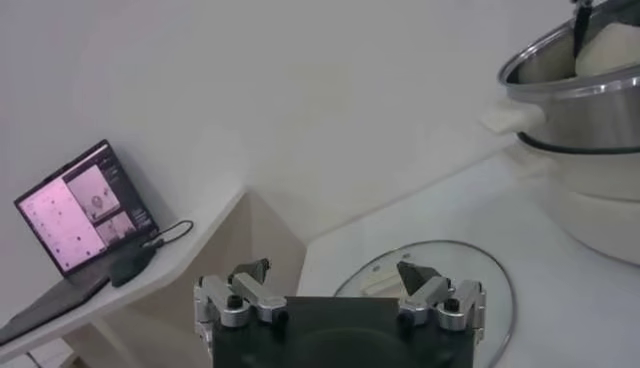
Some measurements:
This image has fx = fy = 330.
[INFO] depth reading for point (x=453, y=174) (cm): 72
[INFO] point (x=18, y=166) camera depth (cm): 84
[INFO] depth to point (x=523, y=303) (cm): 38
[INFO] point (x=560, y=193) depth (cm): 37
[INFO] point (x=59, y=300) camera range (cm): 66
